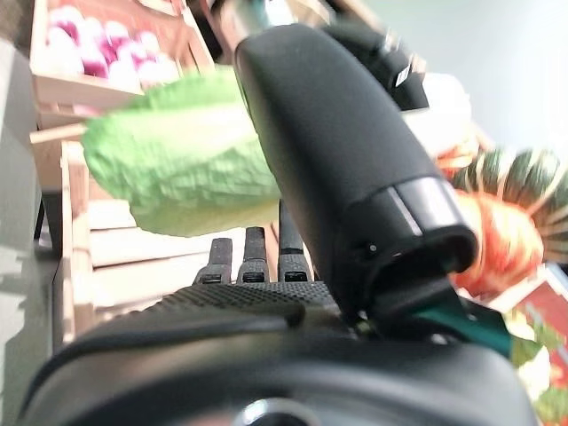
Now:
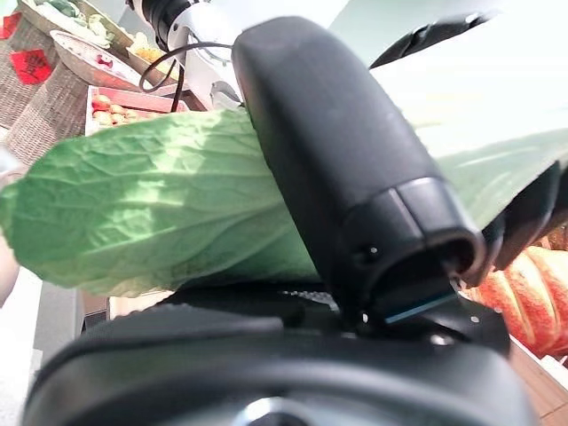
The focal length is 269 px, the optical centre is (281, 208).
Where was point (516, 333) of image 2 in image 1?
hidden
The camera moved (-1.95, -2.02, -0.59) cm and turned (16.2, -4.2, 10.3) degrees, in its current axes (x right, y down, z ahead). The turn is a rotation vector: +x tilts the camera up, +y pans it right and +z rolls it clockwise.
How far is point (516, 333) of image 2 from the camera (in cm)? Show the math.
Match in image 1: hidden, so can't triangulate
Depth by eye ≈ 32.1 cm
